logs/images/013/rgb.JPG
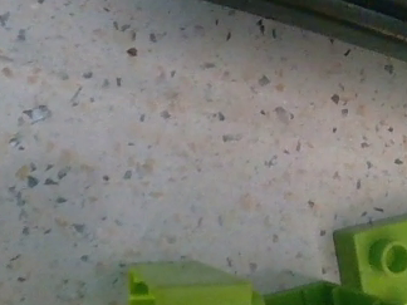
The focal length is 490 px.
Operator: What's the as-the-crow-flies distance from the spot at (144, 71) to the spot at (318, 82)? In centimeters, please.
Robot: 4.9
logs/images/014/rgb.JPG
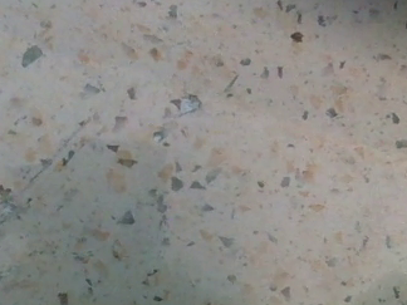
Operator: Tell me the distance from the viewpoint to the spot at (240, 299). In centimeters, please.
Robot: 9.8
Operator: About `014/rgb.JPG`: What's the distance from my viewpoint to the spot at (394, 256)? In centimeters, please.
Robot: 10.7
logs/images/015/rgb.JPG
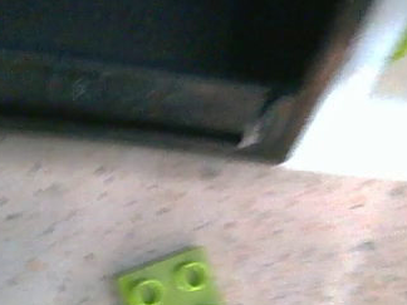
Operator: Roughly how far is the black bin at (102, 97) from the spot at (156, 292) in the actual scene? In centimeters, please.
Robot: 6.6
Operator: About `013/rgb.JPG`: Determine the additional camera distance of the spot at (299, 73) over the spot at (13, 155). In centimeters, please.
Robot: 2.5
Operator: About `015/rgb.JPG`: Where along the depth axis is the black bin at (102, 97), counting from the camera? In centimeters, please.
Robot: 13.5
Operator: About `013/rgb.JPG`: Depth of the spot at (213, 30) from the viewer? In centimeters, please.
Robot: 13.0
